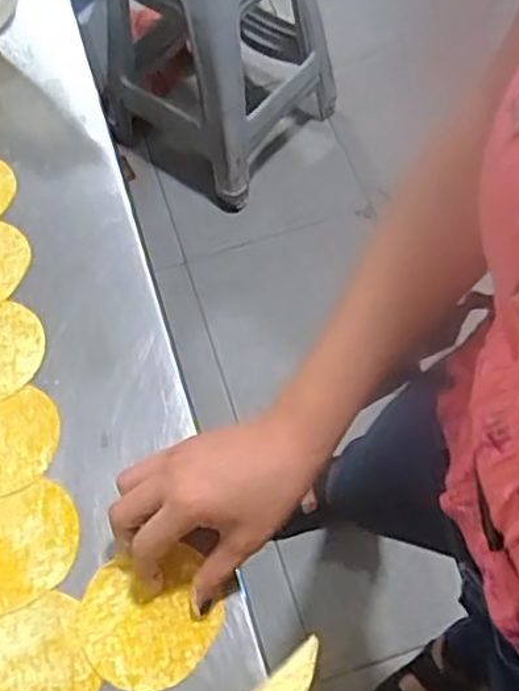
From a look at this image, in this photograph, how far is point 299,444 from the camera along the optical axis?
43.4 centimetres

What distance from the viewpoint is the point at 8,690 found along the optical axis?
45.4cm

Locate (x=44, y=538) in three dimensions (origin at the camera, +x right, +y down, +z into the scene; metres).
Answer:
(-0.136, 0.121, 0.495)

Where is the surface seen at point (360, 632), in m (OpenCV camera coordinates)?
(0.152, 0.432, 1.206)

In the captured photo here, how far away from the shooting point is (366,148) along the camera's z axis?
162.4 centimetres

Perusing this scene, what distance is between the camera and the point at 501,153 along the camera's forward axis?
24.1 cm

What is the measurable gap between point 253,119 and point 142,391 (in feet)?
3.260

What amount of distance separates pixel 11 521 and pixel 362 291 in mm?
267

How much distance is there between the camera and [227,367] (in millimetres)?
1475

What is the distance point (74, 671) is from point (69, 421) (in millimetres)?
155

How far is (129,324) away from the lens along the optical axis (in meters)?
0.569

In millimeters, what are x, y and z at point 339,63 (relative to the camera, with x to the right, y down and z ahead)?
(169, -603, 1620)

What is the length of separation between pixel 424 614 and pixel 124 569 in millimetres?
854

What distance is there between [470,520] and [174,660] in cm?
18.9

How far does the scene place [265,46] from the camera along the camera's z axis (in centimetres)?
150.0

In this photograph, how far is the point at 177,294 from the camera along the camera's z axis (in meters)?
1.464

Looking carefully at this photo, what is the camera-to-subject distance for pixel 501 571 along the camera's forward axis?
391 millimetres
